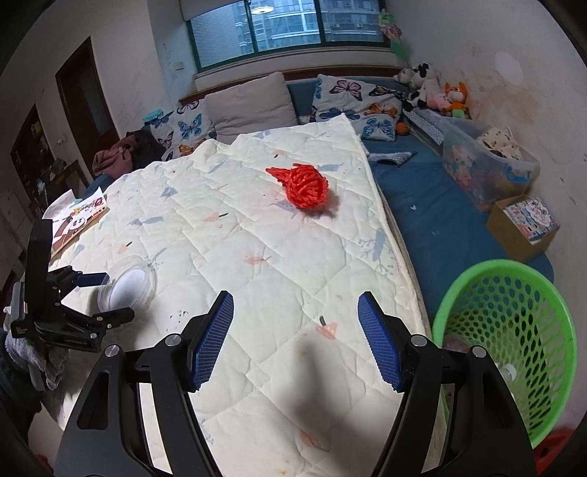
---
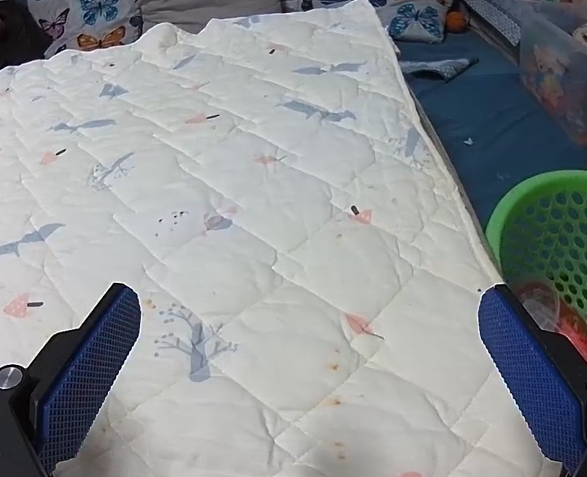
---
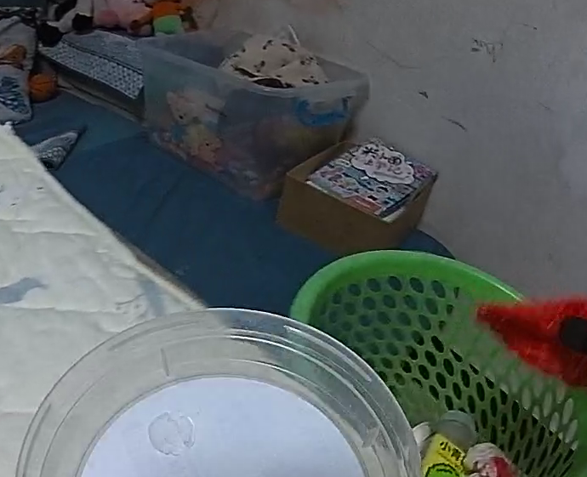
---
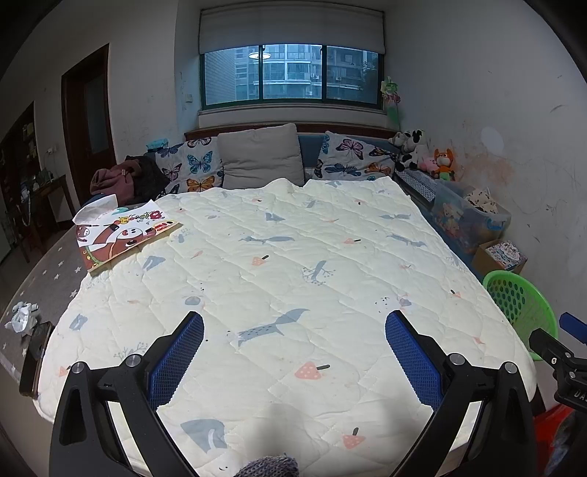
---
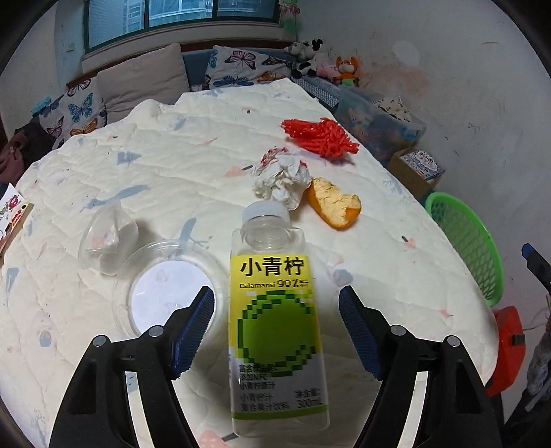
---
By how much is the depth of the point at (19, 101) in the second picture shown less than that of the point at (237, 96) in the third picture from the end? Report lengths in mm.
406 mm
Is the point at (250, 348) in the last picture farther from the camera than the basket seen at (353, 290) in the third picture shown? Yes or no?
no
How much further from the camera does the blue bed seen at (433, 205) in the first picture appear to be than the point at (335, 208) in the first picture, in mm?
approximately 422 mm
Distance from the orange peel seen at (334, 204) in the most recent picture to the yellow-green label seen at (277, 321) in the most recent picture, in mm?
approximately 136 mm
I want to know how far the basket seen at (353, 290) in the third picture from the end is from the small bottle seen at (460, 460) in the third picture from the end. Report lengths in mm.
approximately 185 mm
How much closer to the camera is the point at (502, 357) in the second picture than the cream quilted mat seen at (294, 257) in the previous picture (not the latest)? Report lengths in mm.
292 mm
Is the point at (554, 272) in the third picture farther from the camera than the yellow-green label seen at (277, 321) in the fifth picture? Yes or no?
yes
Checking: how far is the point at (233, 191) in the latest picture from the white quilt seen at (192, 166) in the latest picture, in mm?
approximately 75 mm
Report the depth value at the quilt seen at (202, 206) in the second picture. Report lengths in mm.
approximately 338 mm
